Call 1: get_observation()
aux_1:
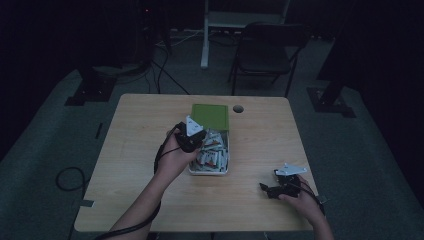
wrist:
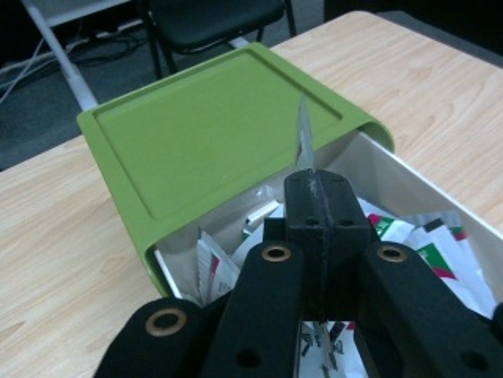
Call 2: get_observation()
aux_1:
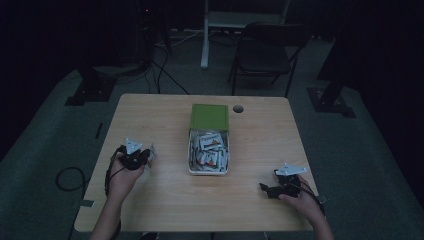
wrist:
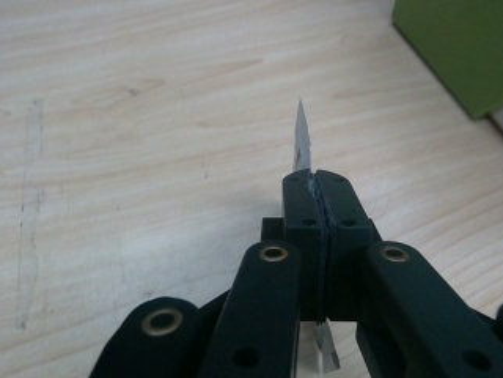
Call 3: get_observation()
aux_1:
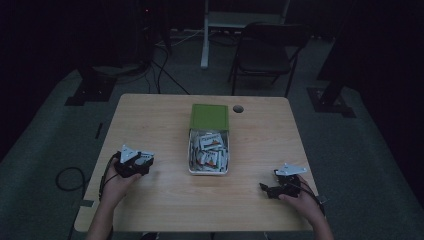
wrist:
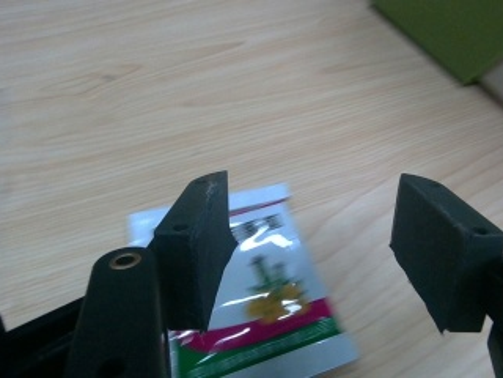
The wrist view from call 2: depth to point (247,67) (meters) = 0.249
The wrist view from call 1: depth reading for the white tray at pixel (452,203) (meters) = 0.160
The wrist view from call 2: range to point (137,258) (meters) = 0.172
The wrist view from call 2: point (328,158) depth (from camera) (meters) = 0.198
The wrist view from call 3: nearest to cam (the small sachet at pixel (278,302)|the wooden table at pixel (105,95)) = small sachet
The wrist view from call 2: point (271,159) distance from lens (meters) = 0.200
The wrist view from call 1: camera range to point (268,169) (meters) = 0.172
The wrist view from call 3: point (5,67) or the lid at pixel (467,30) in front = lid at pixel (467,30)
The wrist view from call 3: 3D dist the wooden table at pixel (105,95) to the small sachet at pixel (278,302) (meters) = 0.165
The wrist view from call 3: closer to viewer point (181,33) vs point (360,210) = point (360,210)
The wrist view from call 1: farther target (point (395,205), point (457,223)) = point (395,205)
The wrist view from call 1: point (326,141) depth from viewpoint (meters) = 0.179
